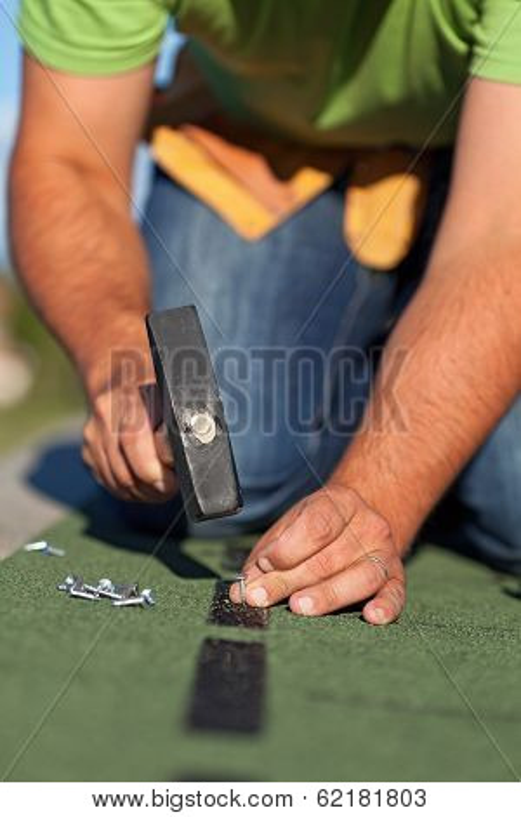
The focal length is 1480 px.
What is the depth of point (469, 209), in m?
0.941
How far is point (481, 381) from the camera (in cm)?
88.9
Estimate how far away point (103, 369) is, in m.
0.960
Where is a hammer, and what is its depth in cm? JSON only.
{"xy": [193, 414], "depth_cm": 80.0}
